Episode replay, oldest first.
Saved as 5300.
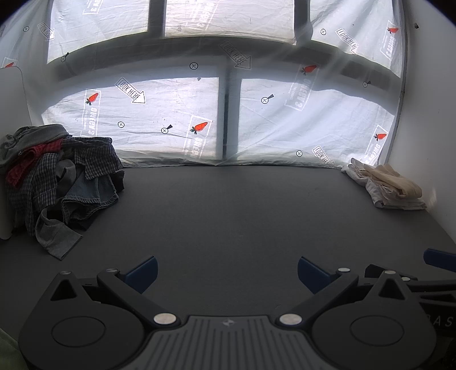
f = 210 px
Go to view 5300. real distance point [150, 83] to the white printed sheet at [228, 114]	0.321m.
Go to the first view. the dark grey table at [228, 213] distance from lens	0.579m.
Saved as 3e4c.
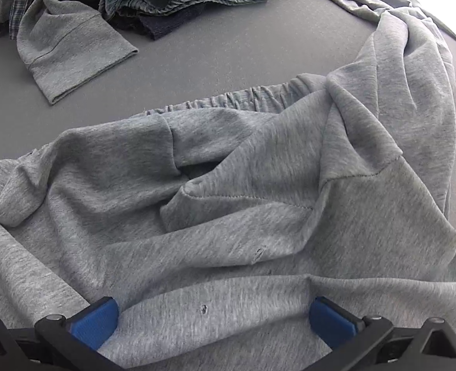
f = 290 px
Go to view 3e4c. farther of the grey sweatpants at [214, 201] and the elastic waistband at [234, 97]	The elastic waistband.
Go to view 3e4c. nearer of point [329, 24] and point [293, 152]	Point [293, 152].
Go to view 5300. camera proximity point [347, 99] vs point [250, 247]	Point [250, 247].
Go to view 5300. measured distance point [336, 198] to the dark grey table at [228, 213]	0.393m.
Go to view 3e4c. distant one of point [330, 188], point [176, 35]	Point [176, 35].
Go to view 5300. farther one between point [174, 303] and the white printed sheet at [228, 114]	The white printed sheet at [228, 114].
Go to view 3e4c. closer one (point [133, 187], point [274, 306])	Point [274, 306].
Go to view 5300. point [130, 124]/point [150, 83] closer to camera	Point [150, 83].
